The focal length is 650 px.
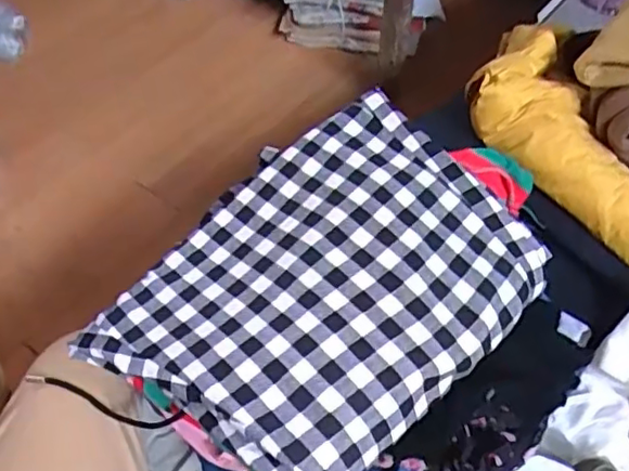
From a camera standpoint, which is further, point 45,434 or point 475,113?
point 475,113

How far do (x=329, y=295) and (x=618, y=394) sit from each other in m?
0.31

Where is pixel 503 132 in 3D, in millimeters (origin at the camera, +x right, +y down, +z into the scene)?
(179, -97, 642)

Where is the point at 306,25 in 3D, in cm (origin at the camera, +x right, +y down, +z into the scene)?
(-2.7, -56.9, 179.8)

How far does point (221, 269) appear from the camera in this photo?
0.47 metres

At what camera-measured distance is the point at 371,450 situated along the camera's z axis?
400mm

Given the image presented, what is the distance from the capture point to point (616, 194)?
1.955 ft

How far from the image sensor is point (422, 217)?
48.3 centimetres

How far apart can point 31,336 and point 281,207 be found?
79.8 centimetres

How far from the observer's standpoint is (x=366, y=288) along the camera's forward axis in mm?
441

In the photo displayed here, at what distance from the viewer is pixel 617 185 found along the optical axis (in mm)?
601

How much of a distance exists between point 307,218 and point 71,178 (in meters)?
1.04

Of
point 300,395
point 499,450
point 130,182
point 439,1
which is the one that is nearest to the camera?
point 300,395

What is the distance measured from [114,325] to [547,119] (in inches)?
16.78

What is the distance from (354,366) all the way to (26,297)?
103.2cm

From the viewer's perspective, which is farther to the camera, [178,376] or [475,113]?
[475,113]

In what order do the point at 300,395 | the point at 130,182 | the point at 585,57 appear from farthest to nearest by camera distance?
the point at 130,182
the point at 585,57
the point at 300,395

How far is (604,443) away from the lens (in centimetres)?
56.6

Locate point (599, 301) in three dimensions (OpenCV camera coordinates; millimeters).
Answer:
(267, 64, 635)

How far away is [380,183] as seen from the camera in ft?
1.62

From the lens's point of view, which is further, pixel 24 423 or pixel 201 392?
pixel 24 423

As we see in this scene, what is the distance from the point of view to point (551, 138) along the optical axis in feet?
2.04

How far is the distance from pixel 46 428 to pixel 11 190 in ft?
3.29
